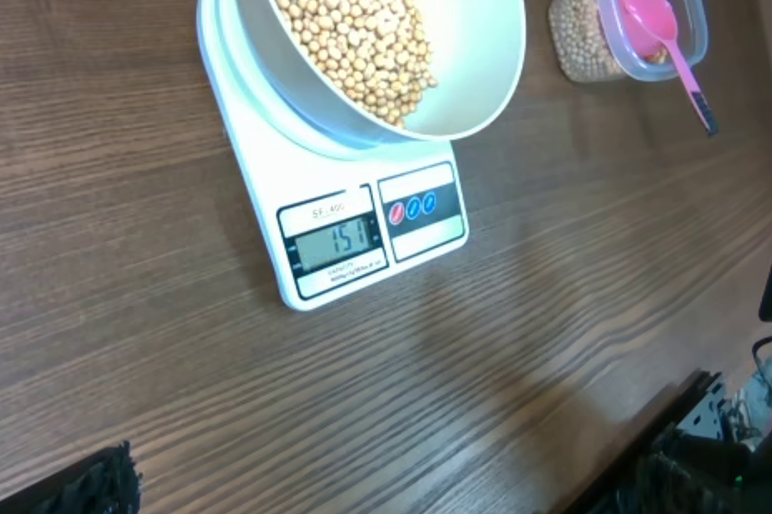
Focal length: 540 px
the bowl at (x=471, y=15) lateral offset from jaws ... Right by 4 cm.
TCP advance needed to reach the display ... 23 cm.
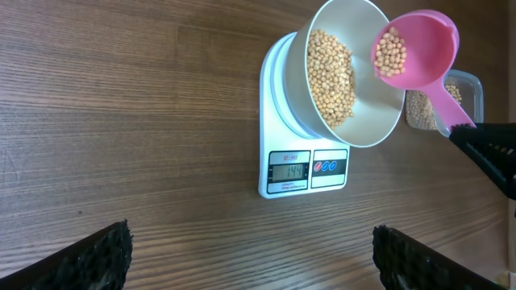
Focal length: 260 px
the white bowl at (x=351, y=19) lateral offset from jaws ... Right by 11 cm.
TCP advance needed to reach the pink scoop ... 19 cm.
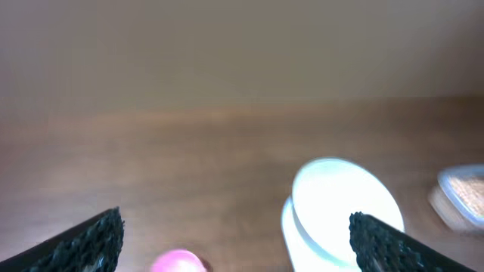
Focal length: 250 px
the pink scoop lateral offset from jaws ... Left by 9 cm.
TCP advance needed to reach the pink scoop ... 17 cm.
